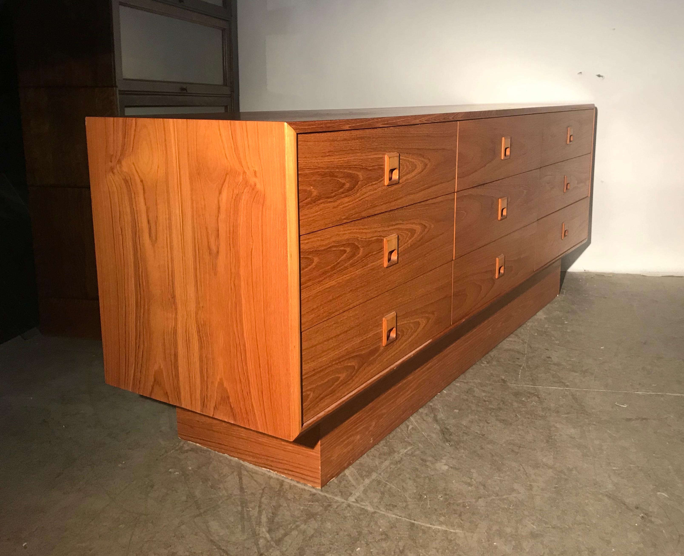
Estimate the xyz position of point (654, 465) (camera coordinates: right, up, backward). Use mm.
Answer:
(655, -392, -1434)

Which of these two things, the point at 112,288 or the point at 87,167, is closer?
the point at 112,288

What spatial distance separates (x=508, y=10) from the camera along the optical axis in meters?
2.81

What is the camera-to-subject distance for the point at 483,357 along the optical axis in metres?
2.06

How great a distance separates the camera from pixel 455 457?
57.8 inches

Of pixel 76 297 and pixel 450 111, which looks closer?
pixel 450 111

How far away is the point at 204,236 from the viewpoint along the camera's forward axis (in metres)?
1.21

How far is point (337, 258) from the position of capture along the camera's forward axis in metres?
1.22

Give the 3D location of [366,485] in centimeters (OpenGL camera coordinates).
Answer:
(5, -41, -137)

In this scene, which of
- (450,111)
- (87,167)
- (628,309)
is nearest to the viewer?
(450,111)

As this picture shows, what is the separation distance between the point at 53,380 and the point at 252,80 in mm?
1797

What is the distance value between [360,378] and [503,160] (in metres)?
0.86

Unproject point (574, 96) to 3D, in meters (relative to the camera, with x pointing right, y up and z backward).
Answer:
(0.96, 0.75, -2.83)

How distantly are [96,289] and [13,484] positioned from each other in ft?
2.87

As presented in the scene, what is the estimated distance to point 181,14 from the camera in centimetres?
255

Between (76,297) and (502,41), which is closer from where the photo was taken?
(76,297)

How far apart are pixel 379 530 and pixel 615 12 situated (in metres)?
2.35

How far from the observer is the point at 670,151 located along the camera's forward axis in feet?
9.16

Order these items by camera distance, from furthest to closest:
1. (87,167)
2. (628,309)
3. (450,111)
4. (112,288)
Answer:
(628,309) → (87,167) → (450,111) → (112,288)

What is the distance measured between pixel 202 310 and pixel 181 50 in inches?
66.2

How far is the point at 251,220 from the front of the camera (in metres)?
1.14

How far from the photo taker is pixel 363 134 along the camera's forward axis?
1250 mm

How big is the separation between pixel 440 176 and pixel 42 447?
1073mm
